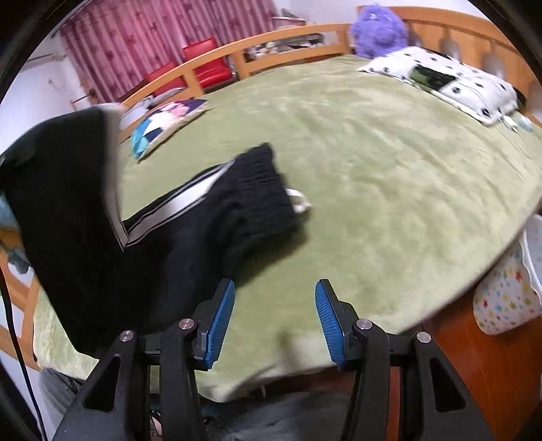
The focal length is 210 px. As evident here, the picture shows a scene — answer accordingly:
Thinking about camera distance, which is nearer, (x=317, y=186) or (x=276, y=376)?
(x=276, y=376)

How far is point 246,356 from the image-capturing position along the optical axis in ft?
0.583

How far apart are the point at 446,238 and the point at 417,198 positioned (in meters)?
0.066

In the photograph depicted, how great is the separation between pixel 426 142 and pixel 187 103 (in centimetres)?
82.6

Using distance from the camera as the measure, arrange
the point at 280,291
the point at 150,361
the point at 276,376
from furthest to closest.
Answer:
the point at 280,291 > the point at 276,376 > the point at 150,361

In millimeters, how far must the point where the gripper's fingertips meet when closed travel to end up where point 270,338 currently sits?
85

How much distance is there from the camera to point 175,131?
2.280ft

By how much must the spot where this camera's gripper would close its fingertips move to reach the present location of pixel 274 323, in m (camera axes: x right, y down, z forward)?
(-0.002, 0.053, 0.061)

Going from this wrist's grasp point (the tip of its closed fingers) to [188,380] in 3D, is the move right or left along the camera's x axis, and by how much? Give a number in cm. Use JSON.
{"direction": "left", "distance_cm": 2.8}

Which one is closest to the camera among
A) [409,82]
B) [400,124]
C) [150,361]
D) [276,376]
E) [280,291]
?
[150,361]

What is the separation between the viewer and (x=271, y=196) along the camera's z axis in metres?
0.219

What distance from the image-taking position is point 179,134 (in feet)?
2.159

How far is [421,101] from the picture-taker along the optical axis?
387mm

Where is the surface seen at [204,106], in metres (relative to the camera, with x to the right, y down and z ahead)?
(-0.287, -0.506, 0.702)

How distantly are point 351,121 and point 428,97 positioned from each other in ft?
1.139

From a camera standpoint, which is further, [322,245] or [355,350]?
[322,245]

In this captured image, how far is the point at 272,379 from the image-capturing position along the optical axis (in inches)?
6.51

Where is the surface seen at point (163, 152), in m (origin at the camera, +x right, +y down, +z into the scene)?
(-0.372, -0.261, 0.589)

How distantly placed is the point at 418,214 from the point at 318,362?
198 millimetres

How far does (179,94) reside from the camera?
2.900ft

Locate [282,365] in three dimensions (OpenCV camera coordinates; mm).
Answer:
(7, 123, 165)

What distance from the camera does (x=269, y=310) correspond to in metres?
0.199

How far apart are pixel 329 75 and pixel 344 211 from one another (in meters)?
0.790

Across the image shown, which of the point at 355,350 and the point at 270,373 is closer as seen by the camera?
the point at 355,350

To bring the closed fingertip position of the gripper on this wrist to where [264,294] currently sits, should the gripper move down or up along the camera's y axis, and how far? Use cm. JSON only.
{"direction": "down", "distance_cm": 3.0}

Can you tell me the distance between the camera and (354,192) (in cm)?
25.7

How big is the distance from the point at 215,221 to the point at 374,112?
1.398ft
